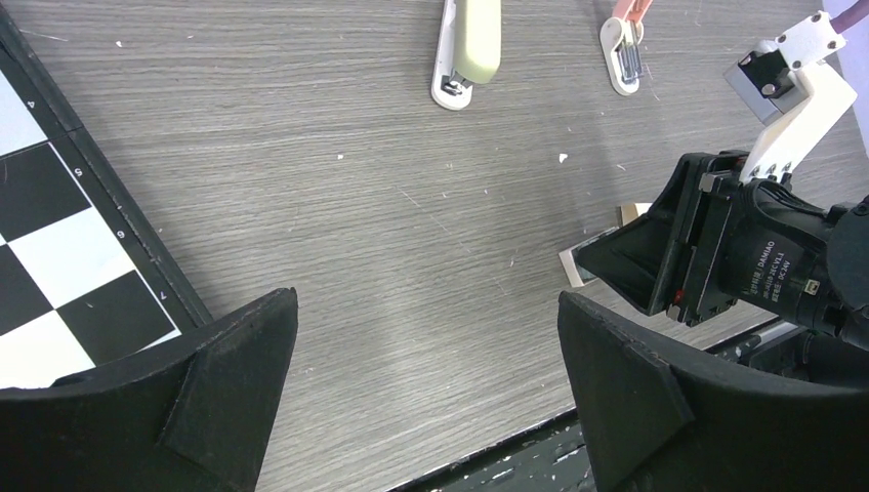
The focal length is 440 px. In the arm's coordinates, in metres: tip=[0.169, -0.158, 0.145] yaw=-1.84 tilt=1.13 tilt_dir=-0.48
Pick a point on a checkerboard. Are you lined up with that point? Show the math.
Checkerboard: at (88, 301)
Where the gripper would land if lowered vertically: (338, 319)
Error right in the picture ≈ -0.122 m
Error up in the picture ≈ 0.005 m
Picture right, in the arm's axes = (cos(yaw), sin(yaw)) = (cos(-1.84), sin(-1.84)) = (-0.266, -0.964)
Picture up, in the arm's axes = (-sin(yaw), cos(yaw)) = (0.964, -0.266)
Move = error right × picture right + error up × picture up = -0.122 × (-0.266, -0.964) + 0.005 × (0.964, -0.266) = (0.037, 0.116) m
New position = tip + move = (0.169, -0.158) + (0.037, 0.116) = (0.206, -0.042) m
Length of the move = √(0.037² + 0.116²) = 0.122 m
Lined up (within 0.02 m)? 0.122 ≥ 0.02, so no
